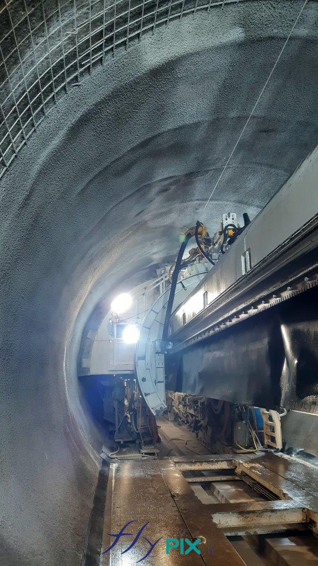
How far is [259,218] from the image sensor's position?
2156 millimetres

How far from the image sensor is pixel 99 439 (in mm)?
5797

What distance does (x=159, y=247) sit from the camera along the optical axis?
21.8 feet

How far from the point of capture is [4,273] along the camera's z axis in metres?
2.02

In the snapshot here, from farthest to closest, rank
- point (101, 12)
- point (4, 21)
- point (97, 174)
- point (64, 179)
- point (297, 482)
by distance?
point (297, 482)
point (97, 174)
point (64, 179)
point (101, 12)
point (4, 21)

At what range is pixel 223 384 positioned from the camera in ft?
10.5

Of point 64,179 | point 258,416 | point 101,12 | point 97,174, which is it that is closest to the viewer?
point 101,12

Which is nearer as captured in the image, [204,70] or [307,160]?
[307,160]

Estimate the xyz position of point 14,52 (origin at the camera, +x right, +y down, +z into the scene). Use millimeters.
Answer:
(-632, -1005, 1542)

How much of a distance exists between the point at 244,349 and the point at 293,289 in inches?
43.2

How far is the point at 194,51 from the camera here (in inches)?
95.9

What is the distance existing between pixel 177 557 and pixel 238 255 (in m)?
2.04

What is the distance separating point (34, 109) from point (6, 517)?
2.21 m

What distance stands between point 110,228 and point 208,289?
1338 millimetres

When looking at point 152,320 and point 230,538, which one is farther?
point 152,320

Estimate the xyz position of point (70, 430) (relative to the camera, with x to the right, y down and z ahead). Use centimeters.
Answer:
(-98, 163, 390)

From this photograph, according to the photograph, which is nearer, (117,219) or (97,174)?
(97,174)

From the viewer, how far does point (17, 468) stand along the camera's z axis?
2.25m

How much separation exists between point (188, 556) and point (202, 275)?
10.8 feet

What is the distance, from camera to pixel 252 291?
7.05 ft

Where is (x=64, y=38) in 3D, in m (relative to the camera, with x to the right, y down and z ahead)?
(-0.46, -1.19, 1.72)

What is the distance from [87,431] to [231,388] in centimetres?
307

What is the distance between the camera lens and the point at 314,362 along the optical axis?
5.77 ft
